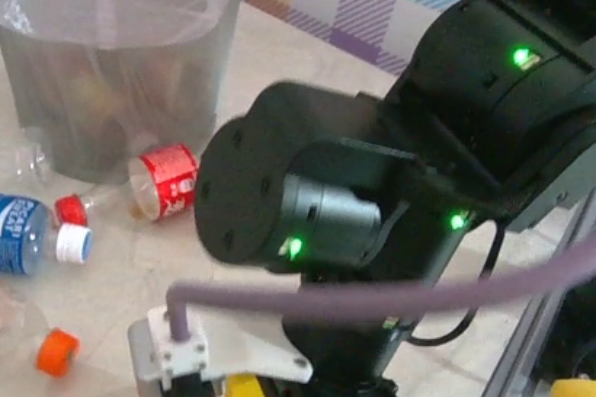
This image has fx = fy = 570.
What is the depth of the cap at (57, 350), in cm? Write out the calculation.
Real size ≈ 3.0 cm
Edges: (48, 374), (65, 333)
Apparent size = √((65 - 48)² + (374 - 333)²) = 44 px
Depth = focal length × real size / apparent size = 570 × 3.0 / 44 = 38.9 cm
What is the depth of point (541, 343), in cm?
50.5
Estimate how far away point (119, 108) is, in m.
0.50
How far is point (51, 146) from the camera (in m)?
0.55
